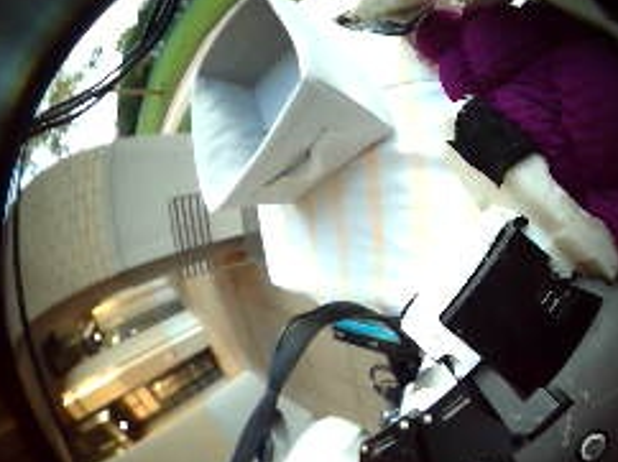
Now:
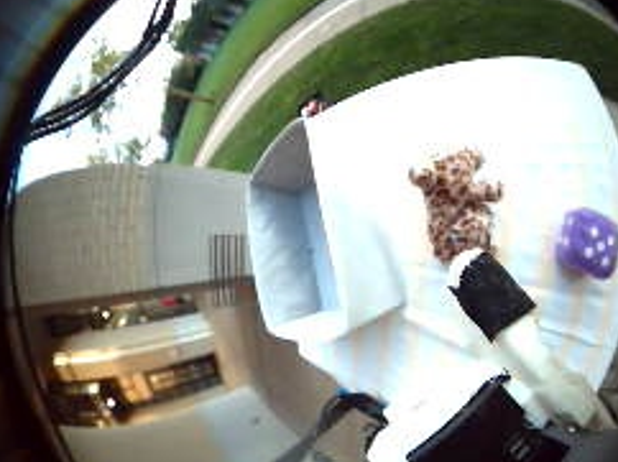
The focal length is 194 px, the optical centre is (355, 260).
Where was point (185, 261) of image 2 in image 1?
[147, 235]
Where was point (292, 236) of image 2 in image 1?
[245, 116]
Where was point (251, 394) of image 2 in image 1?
[251, 377]
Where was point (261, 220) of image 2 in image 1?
[208, 103]
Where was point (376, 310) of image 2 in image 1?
[357, 96]
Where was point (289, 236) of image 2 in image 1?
[242, 116]
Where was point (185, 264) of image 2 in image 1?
[148, 238]
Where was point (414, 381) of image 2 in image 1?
[434, 251]
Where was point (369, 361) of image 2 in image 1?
[360, 245]
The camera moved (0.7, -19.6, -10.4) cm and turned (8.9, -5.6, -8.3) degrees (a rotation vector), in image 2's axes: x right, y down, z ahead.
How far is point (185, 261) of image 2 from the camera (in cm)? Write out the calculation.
Same point in image 1: (147, 235)
Lens distortion: too large to triangulate
Estimated depth ≈ 100.5 cm
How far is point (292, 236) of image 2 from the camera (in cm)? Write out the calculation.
Same point in image 1: (245, 116)
Lens distortion: too large to triangulate
Estimated depth ≈ 45.2 cm
